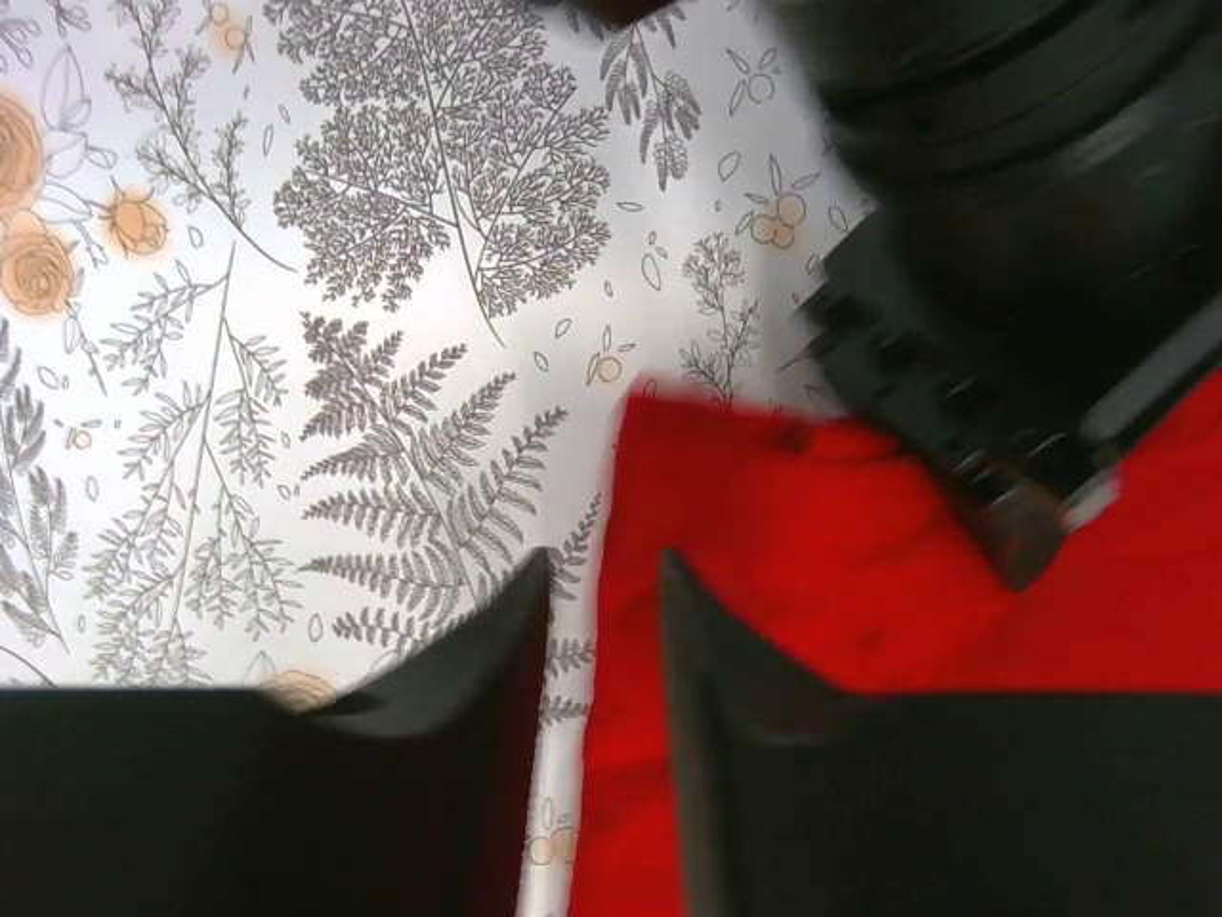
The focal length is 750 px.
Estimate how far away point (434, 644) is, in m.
0.094
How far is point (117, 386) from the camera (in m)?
0.247
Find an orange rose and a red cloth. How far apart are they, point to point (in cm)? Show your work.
Orange rose: pixel (35, 262), depth ≈ 24.5 cm
Red cloth: pixel (829, 543), depth ≈ 21.8 cm
Offset across the image ≈ 27.0 cm
Depth offset = 24.5 − 21.8 = 2.7 cm
Distance = √(offset across the image² + depth offset²) = √(27.0² + 2.7²) = 27.1 cm
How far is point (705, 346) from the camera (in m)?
0.229
